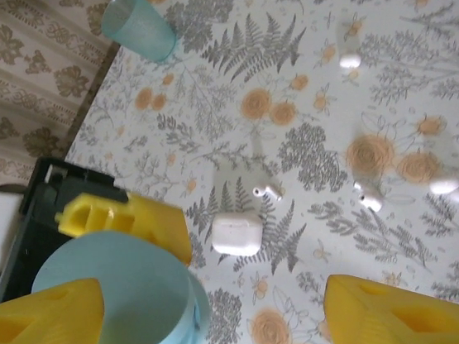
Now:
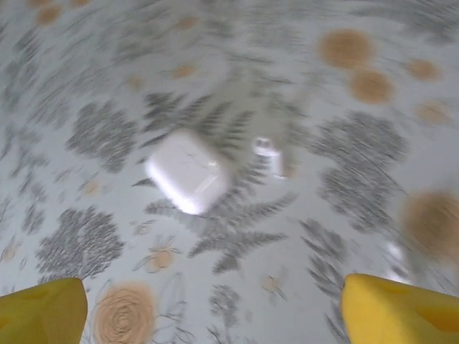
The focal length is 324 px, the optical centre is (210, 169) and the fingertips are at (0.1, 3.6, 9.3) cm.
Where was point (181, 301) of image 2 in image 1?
[287, 298]
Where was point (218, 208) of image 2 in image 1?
[265, 239]
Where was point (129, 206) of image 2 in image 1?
[225, 275]
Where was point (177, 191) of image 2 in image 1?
[240, 248]
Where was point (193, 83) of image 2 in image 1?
[201, 186]
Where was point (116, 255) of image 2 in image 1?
[239, 304]
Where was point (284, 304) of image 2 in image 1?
[332, 257]
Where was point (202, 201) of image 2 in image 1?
[255, 242]
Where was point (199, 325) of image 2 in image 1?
[305, 302]
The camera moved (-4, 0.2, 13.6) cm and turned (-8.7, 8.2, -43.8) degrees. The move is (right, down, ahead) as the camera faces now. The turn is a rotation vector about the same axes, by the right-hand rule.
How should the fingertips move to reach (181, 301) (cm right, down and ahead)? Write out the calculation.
Match in image 1: (287, 298)
Lens distortion: small
Corrected for the turn = (287, 298) rotated by (8.7, -8.2, 43.8) degrees = (154, 247)
Shift in y = 247 - 301 = -54 px
Pixels from centre = 247 - 169 = 78 px
Depth = (focal length * move down - pixels from centre * move ahead) / shift = (324 * 0.2 - 78 * 13.6) / (-54) = (64.8 - 1060.8) / (-54) = -996 / (-54) = 18.4 cm
Right of the camera = (x - centre x) * depth / focal length = (181 - 210) * 18.4 / 324 = -1.6 cm
Down from the camera = (y - centre y) * depth / focal length = (301 - 169) * 18.4 / 324 = 7.5 cm
Offset = (right, down, depth) - fingertips = (-1.6, 7.5, 18.4) - (0.1, 3.6, 9.3) = (-1.7, 3.9, 9.1) cm
Between the fingers? no
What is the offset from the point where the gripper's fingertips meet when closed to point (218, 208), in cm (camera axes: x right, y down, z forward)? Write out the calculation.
Match in image 1: (265, 239)
Lens distortion: small
Corrected for the turn = (265, 239) rotated by (8.7, -8.2, 43.8) degrees = (178, 194)
Shift in x = 178 - 218 = -40 px
Pixels from centre = 178 - 210 = -32 px
Depth = (focal length * move right - pixels from centre * move ahead) / shift = (324 * (-4) - (-32) * 13.6) / (-40) = (-1296 - (-435.2)) / (-40) = -860.8 / (-40) = 21.5 cm
Right of the camera = (x - centre x) * depth / focal length = (218 - 210) * 21.5 / 324 = 0.5 cm
Down from the camera = (y - centre y) * depth / focal length = (208 - 169) * 21.5 / 324 = 2.6 cm
Offset = (right, down, depth) - fingertips = (0.5, 2.6, 21.5) - (0.1, 3.6, 9.3) = (0.4, -1.0, 12.2) cm
Between the fingers? no
